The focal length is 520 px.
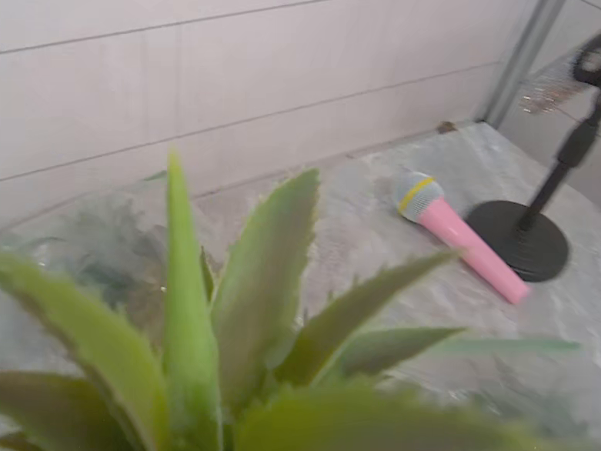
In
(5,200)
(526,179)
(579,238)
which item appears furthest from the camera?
(526,179)

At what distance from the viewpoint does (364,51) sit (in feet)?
2.154

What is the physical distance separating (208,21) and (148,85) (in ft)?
0.275

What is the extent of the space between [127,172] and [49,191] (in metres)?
0.088

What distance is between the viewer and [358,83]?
68.5 centimetres

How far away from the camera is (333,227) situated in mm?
613

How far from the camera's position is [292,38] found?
1.921 ft

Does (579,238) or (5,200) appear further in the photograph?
(579,238)

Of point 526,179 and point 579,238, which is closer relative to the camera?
point 579,238

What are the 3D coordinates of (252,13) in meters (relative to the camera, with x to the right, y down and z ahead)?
(-0.054, -0.201, 0.537)

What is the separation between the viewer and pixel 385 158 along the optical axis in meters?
0.727

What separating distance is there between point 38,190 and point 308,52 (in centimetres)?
33.4

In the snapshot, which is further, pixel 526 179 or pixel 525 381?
pixel 526 179

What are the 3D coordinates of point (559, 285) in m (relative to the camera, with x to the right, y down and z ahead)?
(0.270, 0.064, 0.619)

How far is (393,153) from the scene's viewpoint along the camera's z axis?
73.7 cm

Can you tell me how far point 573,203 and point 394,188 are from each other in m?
0.234

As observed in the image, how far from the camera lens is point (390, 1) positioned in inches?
24.91

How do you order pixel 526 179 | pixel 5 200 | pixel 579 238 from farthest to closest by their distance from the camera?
pixel 526 179 > pixel 579 238 > pixel 5 200

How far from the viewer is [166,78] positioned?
0.523m

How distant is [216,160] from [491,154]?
0.387 m

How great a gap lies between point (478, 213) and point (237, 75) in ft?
1.045

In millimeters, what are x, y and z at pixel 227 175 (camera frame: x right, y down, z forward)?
(-99, -58, 656)

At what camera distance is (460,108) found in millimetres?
831
